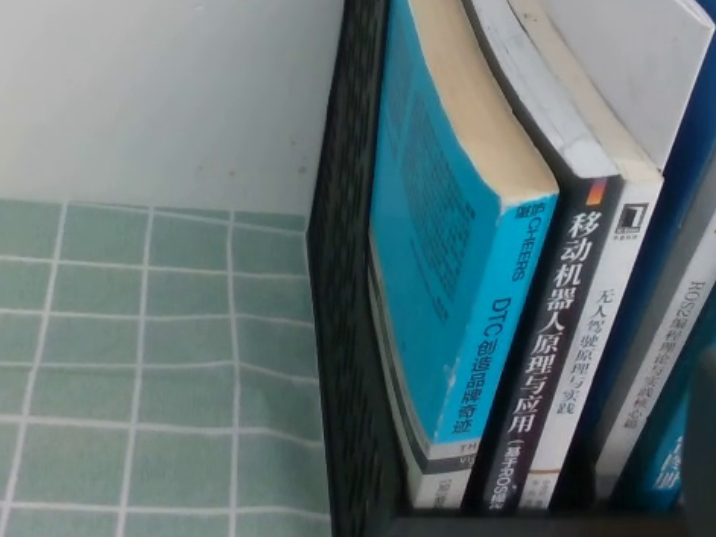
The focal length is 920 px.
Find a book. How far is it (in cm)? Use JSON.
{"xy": [462, 203], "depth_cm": 29.1}
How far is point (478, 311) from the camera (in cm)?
29.6
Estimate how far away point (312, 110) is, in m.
0.592
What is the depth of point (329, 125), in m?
0.575
